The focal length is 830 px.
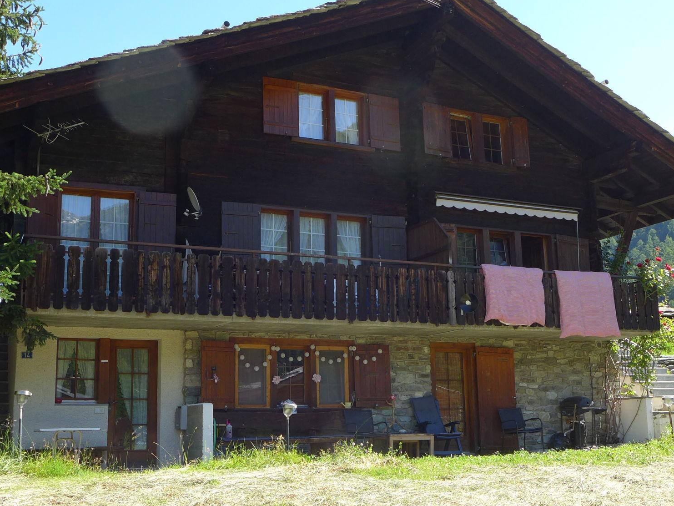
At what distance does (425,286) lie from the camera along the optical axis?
13.2 metres

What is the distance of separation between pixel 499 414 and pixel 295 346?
390 cm

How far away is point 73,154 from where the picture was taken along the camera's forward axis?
1248 centimetres

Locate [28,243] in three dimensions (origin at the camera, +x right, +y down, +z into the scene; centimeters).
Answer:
(-395, -12, 1063)

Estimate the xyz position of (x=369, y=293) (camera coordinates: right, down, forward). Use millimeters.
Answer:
(507, 621, 12754)

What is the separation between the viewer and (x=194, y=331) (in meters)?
12.6

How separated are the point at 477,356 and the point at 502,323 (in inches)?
52.7

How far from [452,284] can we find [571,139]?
511 centimetres

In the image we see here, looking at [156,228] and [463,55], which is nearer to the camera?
[156,228]

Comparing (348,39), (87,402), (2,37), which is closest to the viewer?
(87,402)

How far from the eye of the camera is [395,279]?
42.6 feet

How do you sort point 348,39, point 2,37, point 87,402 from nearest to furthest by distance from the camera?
point 87,402, point 348,39, point 2,37

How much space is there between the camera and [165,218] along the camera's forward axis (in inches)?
497

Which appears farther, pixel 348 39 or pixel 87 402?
pixel 348 39

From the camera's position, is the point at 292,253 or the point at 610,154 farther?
the point at 610,154

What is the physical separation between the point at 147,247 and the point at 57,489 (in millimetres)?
5234

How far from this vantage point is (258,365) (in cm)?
1298

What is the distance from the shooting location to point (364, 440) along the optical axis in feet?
41.2

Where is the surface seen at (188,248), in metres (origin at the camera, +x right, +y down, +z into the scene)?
(-2.09, -0.07, 11.65)

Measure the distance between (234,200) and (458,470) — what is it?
603 centimetres

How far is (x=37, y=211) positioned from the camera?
9.54 metres

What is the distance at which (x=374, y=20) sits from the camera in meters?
13.9

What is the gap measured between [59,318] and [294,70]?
5863 millimetres
